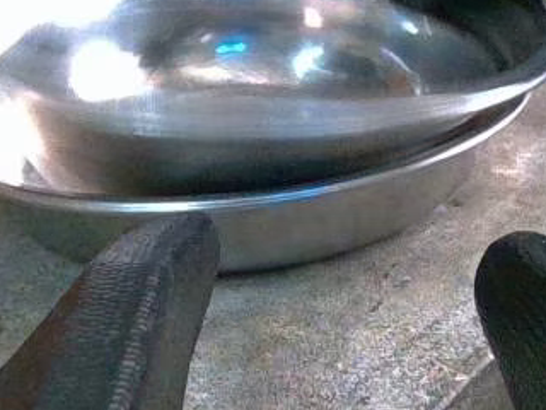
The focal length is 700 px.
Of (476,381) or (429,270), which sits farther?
(429,270)

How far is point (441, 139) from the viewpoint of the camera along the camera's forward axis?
0.155 meters

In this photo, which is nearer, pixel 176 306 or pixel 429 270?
pixel 176 306

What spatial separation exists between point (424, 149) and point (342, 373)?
52 mm

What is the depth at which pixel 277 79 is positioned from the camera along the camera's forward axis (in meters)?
0.246

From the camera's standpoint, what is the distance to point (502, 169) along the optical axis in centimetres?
20.6

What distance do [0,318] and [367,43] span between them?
0.486ft

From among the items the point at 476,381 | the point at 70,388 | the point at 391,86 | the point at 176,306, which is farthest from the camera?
the point at 391,86

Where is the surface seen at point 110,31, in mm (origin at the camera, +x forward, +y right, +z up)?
(243, -57, 61)

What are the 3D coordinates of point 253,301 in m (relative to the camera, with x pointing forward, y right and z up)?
(0.160, -0.004, -0.022)

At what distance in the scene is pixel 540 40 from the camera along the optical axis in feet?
0.630

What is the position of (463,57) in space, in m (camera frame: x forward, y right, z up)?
(0.222, 0.062, 0.048)

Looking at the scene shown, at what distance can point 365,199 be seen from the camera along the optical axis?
0.498 feet

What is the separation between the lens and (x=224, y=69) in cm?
25.5

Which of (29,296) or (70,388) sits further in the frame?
(29,296)

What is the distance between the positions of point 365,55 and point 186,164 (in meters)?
0.112

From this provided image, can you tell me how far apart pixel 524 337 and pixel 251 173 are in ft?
0.250

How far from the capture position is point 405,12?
9.08 inches

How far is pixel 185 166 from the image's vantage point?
152 millimetres

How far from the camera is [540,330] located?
84 mm

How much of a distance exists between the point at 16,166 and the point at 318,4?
119 mm

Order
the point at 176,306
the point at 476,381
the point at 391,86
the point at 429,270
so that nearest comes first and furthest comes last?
the point at 176,306
the point at 476,381
the point at 429,270
the point at 391,86
